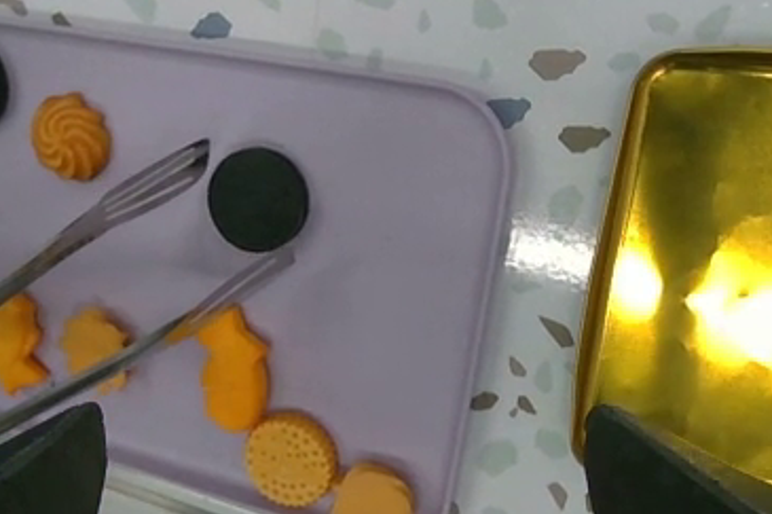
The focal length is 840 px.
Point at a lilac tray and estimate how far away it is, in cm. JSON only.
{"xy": [373, 320], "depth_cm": 37.8}
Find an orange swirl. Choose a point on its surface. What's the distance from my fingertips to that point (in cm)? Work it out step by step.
Where the fingertips would meet: pixel (343, 424), depth ≈ 14.9 cm
Orange swirl: pixel (68, 132), depth ≈ 39.0 cm
Forward = object depth − fingertip depth = 39.0 − 14.9 = 24.1 cm
Right of the fingertips ≈ -13.1 cm
Down from the fingertips ≈ -10.8 cm
Total distance = √(forward² + right² + down²) = √(24.1² + (-13.1)² + (-10.8)²) = 29.5 cm
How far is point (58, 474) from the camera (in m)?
0.125
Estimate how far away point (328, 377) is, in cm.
39.5
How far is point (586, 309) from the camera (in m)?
0.340
